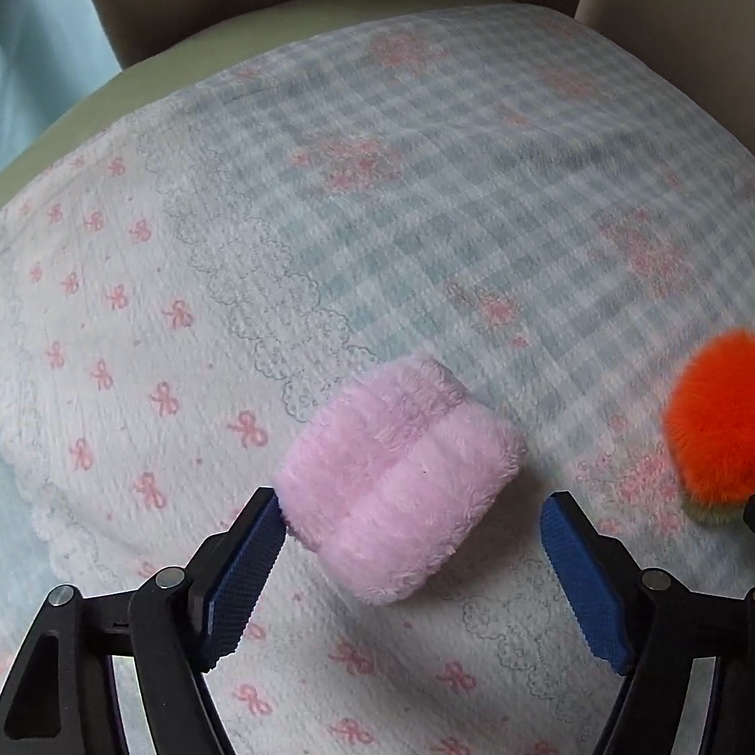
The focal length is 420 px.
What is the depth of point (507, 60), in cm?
21.9
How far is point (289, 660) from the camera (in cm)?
12.5
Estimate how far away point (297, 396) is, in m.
0.15
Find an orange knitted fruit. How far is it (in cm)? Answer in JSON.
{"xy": [746, 411], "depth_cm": 10.9}
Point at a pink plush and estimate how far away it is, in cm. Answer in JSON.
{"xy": [382, 485], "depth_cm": 9.7}
